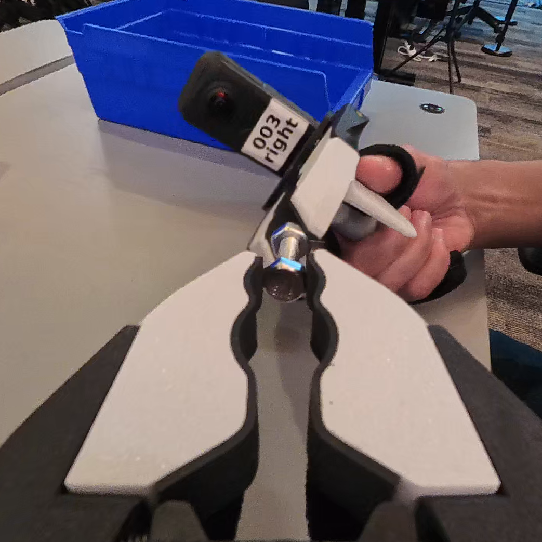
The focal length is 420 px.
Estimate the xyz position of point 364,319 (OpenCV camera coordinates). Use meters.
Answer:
(0.022, 0.011, 0.095)

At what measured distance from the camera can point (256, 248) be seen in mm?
176

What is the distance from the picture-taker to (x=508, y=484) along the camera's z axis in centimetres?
6.0

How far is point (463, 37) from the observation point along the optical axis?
3.750 metres

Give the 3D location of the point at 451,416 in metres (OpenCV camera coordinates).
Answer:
(0.032, 0.026, 0.071)

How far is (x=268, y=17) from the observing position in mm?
551

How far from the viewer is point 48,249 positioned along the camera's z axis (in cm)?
33.3

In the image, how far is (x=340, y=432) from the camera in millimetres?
69

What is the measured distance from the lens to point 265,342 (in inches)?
10.90

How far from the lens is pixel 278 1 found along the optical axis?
216.9 cm

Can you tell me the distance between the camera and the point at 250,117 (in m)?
0.270

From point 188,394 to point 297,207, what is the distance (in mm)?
98

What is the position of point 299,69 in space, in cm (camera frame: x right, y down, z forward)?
(2.6, -17.3, 37.0)
